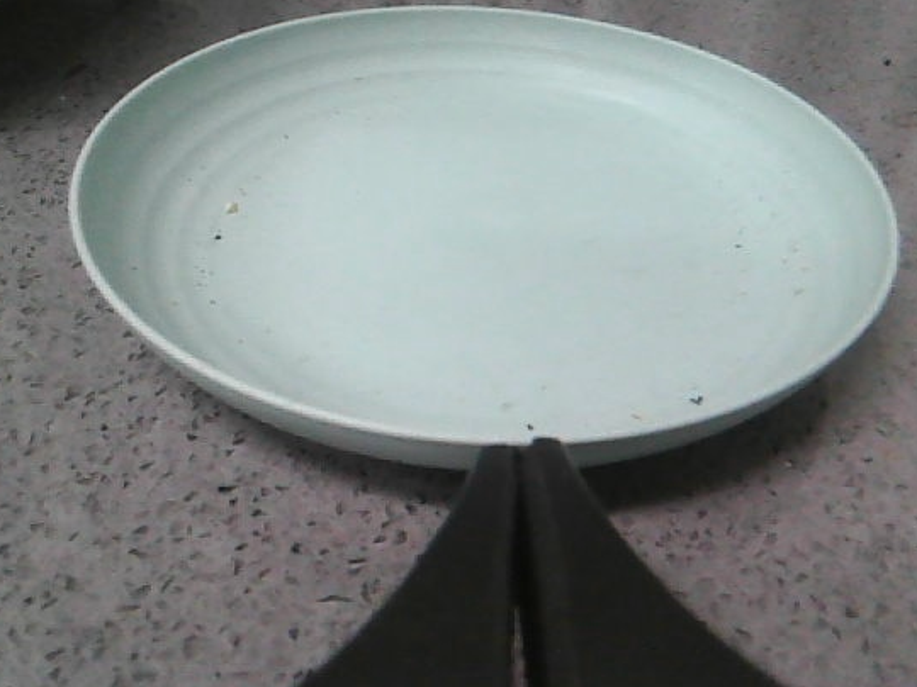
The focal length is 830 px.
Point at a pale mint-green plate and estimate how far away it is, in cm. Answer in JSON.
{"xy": [486, 231], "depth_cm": 23.2}
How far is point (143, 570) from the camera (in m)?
0.148
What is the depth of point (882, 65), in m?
0.354
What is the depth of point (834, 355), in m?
0.165
